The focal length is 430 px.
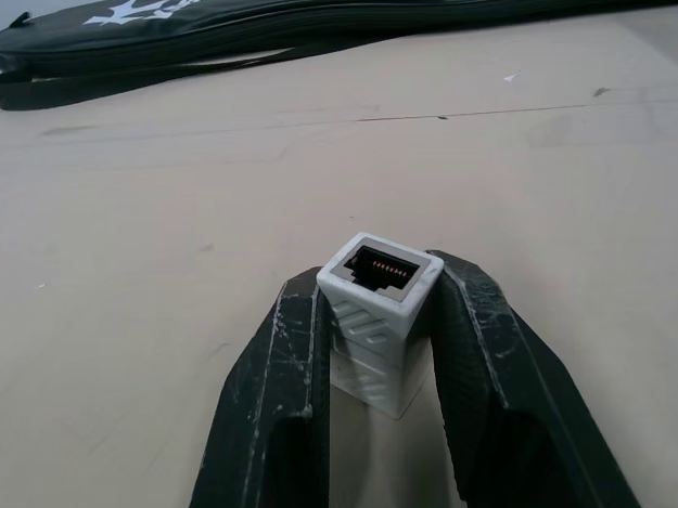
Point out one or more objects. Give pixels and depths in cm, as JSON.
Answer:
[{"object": "white coupler", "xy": [379, 315], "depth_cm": 7.7}]

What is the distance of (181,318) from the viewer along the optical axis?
0.363ft

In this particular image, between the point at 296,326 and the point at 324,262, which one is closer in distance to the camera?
the point at 296,326

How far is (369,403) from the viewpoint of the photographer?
95 millimetres

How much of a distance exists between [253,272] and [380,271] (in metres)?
0.042

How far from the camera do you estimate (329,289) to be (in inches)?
3.27

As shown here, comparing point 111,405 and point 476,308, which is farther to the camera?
point 111,405

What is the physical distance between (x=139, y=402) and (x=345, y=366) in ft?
0.152

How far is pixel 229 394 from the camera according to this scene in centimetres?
6.2

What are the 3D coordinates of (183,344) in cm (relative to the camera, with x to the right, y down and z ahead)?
(-3.7, 2.2, 10.3)

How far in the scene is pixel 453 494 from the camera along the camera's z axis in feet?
0.231

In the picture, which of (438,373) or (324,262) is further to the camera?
(324,262)

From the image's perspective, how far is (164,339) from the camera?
0.349 feet

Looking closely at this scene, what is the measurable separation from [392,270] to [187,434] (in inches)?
2.08

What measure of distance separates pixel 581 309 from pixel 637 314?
0.042 ft

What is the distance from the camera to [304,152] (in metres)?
0.176

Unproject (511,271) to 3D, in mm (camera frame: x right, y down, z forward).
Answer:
(41, 4, 102)

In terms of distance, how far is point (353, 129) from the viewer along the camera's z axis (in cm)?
18.6
